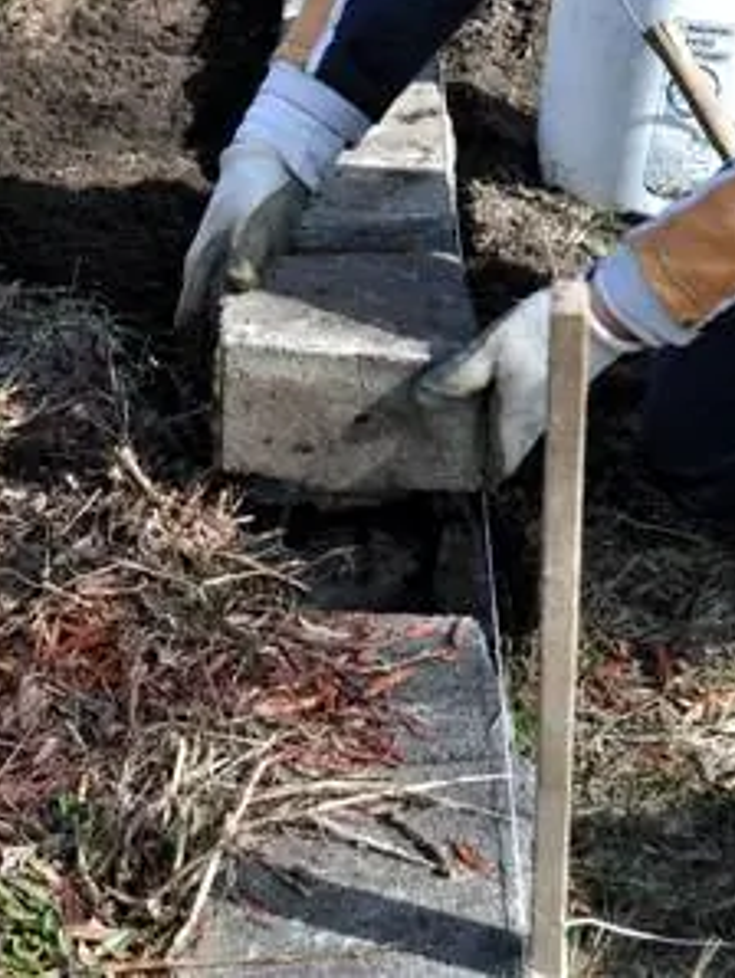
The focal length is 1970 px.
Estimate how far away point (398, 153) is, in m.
3.020
